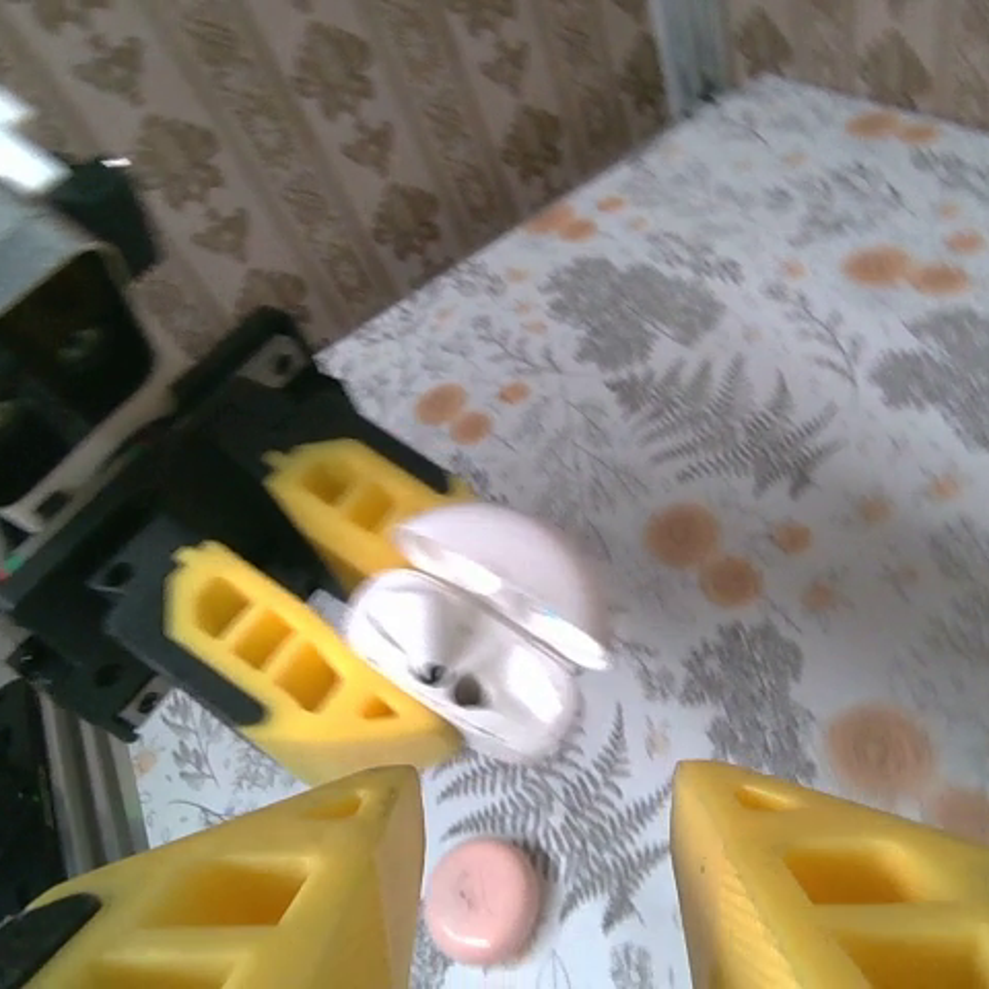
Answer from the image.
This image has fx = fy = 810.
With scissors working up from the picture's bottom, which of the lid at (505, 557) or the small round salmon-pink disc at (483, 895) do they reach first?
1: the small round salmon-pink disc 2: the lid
1
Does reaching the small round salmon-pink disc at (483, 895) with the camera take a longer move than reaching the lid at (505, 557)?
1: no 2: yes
2
